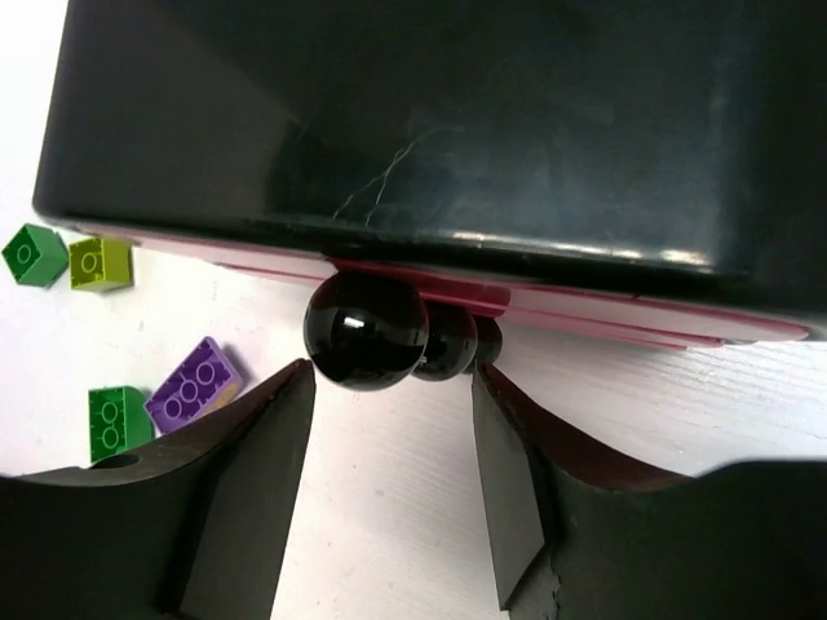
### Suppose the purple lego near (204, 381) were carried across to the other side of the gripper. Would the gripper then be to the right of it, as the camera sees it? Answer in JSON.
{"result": "no"}

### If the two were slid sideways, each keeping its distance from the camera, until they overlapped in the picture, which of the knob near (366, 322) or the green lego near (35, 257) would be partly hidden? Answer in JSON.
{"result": "the green lego"}

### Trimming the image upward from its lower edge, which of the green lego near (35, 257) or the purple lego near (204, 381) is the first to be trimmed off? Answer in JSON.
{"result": "the purple lego"}

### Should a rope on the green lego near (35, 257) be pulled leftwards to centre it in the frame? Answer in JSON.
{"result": "no"}

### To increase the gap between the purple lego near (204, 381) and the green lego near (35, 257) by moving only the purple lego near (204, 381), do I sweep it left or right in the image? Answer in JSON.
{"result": "right"}

